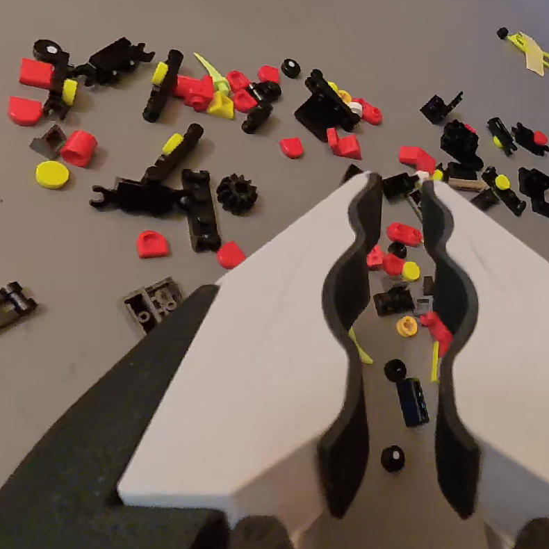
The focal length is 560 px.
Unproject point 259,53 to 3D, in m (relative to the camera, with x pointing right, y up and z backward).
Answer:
(-0.003, 0.093, -0.236)

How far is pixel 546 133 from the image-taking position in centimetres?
30.7

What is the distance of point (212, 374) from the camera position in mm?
85

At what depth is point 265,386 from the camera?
0.08m

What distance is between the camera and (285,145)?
0.22 m

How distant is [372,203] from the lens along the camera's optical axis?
126 millimetres

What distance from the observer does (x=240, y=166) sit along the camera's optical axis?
0.21 m

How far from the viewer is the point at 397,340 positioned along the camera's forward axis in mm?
208

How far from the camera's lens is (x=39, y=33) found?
0.20 metres

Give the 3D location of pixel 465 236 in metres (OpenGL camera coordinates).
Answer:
(0.038, 0.007, -0.103)

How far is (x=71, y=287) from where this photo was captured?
173 millimetres

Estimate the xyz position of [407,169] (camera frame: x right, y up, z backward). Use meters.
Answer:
(0.063, 0.048, -0.245)
